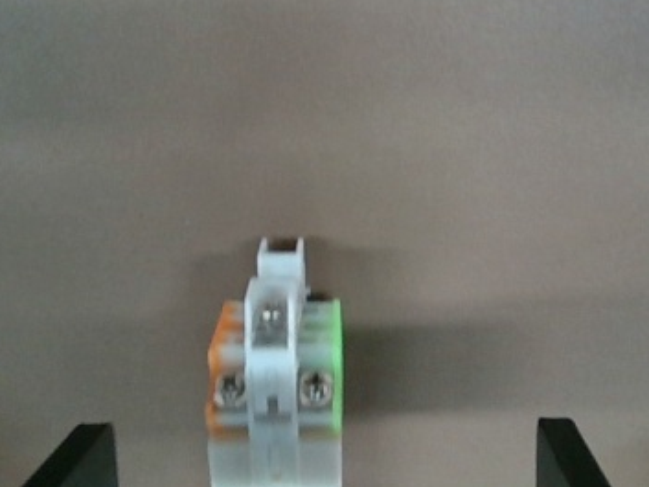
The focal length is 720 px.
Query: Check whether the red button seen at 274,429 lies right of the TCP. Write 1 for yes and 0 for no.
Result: 0
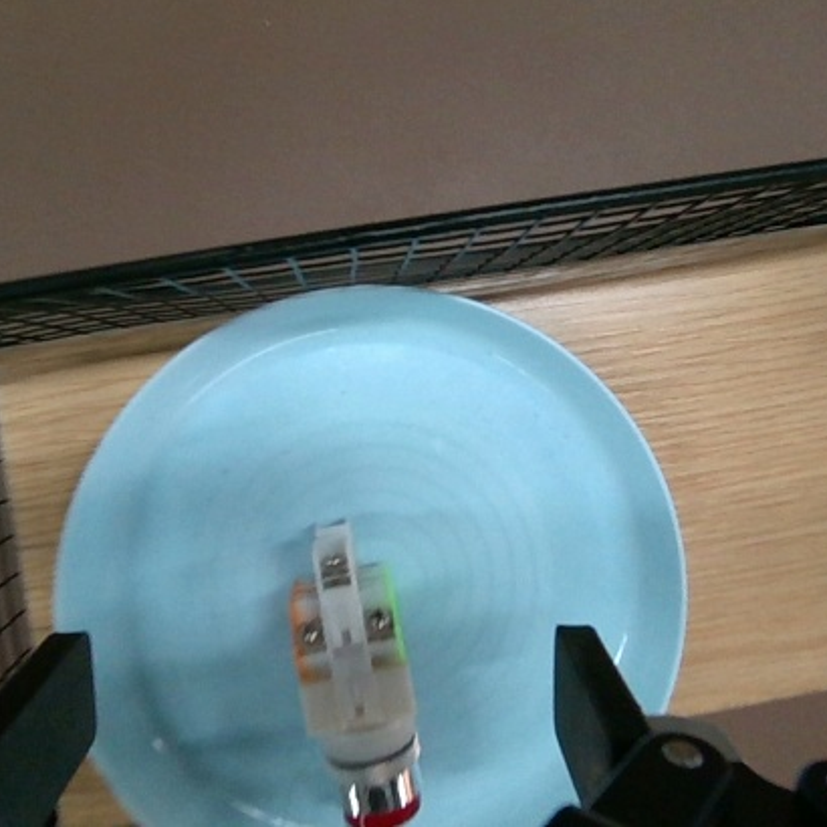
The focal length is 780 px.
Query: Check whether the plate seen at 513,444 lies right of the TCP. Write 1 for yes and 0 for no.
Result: 1
